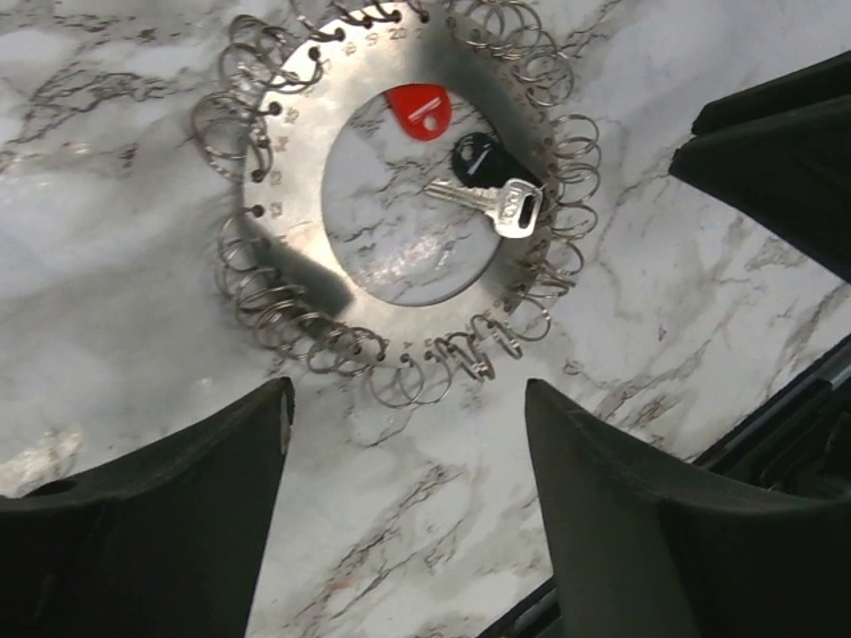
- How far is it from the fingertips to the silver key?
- Approx. 11.5 centimeters
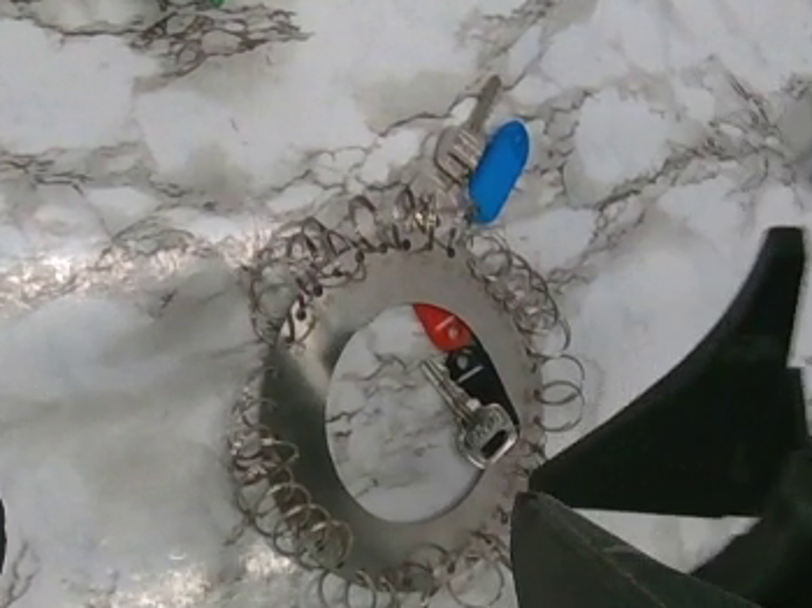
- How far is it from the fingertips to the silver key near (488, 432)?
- Approx. 24.1 centimeters
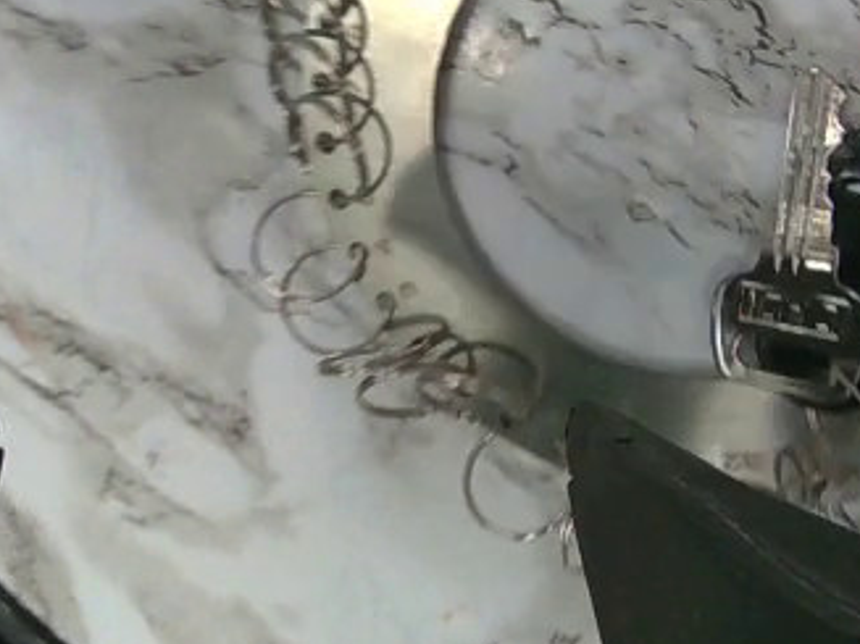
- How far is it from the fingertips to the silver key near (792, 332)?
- Approx. 8.8 centimeters
